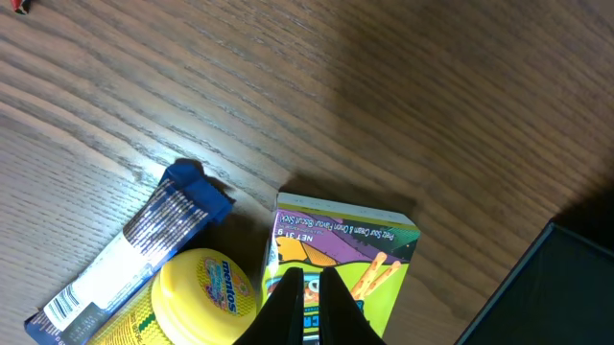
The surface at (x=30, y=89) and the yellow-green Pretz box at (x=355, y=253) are 18.7 centimeters apart.
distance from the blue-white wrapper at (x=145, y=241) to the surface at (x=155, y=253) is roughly 0.8 centimeters
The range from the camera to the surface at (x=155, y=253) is 16.1 centimeters.
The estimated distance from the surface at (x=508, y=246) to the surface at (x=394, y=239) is 9.4 centimeters.
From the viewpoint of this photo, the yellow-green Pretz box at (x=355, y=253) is 16.7 centimeters away.
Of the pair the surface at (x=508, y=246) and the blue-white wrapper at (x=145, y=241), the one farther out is the surface at (x=508, y=246).
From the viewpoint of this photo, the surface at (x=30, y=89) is 15.7 centimeters away.
